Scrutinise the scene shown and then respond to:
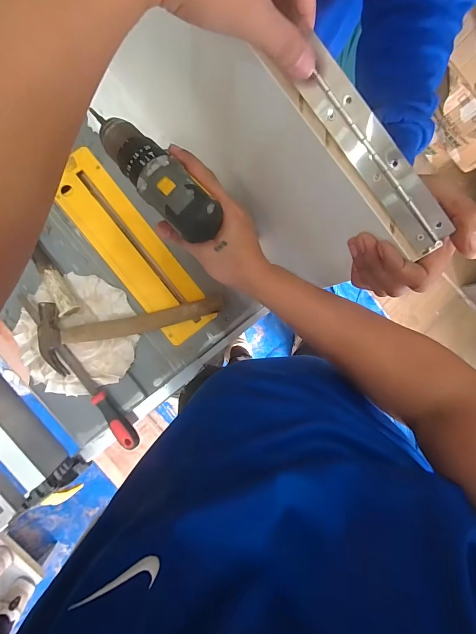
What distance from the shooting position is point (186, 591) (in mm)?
188

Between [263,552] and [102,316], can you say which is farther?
[102,316]

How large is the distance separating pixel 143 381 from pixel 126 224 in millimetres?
269

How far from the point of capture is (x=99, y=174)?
0.552 meters

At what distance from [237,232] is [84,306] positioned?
1.056 feet

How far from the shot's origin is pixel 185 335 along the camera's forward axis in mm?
576

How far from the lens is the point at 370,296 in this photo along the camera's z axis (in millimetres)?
1463

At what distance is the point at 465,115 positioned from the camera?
1.143m

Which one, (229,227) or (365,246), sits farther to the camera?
(229,227)

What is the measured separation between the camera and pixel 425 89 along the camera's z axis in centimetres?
30.4

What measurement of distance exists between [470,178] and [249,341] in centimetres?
115.8

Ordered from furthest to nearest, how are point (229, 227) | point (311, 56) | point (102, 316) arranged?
point (102, 316), point (229, 227), point (311, 56)

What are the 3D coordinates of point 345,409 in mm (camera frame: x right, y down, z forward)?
(108, 92, 339)

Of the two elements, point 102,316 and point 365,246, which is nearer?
point 365,246

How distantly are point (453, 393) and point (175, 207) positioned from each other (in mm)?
304

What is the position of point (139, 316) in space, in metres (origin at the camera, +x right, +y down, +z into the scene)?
(-0.164, -0.002, 0.567)

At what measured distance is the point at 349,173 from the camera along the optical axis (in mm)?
270

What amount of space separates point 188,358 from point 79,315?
191 millimetres

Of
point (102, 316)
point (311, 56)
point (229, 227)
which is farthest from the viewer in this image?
point (102, 316)

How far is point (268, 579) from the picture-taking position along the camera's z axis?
0.652 feet

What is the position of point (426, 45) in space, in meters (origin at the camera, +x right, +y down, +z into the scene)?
(0.180, -0.259, 0.308)

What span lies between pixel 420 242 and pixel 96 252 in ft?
1.580

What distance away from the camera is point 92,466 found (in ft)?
1.978
